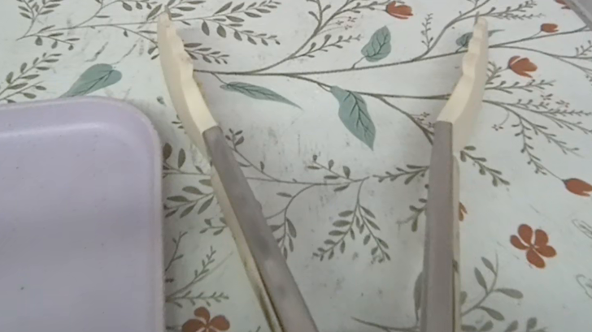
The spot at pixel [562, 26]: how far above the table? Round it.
0 cm

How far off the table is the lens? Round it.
18 cm

